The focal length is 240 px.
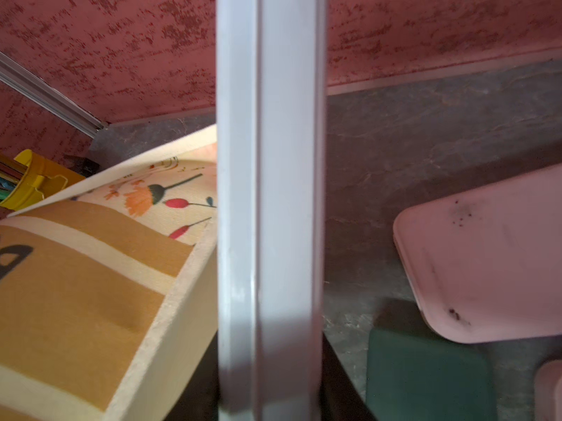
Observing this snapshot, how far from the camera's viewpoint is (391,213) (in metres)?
0.225

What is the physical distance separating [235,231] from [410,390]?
16.8cm

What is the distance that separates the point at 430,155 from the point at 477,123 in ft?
0.151

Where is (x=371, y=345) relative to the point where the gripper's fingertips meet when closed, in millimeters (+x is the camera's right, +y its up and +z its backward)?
(69, -39, -77)

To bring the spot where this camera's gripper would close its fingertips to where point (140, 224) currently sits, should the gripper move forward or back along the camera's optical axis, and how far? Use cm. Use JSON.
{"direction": "forward", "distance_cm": 3.9}

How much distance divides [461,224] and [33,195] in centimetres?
51.8

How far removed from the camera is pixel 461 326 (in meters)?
0.159

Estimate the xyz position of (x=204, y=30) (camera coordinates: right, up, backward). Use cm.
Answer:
(-9.8, 21.2, -28.7)

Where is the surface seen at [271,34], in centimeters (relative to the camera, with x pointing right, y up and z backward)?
(-0.3, 4.1, -5.8)

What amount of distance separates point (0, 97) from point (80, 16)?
0.317 meters

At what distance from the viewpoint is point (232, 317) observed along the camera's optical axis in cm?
6.2

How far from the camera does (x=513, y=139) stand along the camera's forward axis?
21.1 cm

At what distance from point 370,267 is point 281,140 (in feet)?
0.606

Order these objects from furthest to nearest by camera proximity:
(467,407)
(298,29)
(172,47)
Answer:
(172,47) → (467,407) → (298,29)

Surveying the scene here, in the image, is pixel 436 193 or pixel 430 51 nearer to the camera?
pixel 436 193

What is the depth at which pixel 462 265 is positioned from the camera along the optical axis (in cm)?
16.9

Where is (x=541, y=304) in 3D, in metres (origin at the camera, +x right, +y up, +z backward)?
(0.150, -0.051, -0.149)

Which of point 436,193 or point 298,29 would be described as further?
point 436,193

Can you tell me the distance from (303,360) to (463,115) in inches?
10.41

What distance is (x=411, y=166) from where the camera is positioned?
234 millimetres

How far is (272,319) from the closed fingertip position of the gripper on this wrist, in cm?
4.0

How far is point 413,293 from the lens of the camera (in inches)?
7.41

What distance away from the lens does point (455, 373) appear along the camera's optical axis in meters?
0.154

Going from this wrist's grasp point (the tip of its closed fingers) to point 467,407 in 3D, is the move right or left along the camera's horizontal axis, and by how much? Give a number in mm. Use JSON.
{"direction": "right", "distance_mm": 114}

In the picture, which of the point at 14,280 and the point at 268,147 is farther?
the point at 14,280

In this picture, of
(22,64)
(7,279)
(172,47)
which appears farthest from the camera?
(22,64)

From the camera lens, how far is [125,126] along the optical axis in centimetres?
48.5
